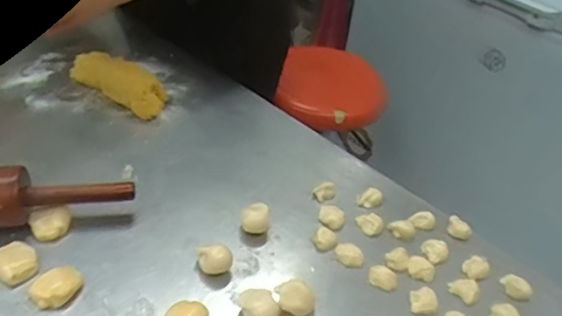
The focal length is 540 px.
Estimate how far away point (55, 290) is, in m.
0.501
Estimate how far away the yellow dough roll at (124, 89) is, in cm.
76.4
